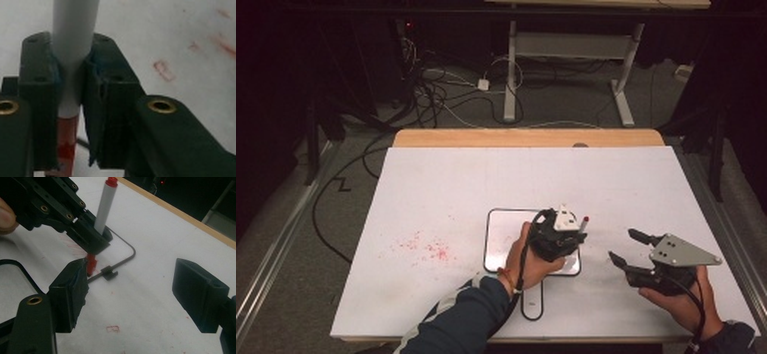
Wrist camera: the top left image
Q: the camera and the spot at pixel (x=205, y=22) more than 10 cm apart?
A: yes
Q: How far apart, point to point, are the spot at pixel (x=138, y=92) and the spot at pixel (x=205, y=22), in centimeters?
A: ~14.4 cm
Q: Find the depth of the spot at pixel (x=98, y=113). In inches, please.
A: ~3.3 in
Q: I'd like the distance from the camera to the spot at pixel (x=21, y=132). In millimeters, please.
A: ~64 mm
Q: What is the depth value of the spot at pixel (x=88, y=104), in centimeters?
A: ~9.3 cm
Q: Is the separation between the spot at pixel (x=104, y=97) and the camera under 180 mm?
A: yes
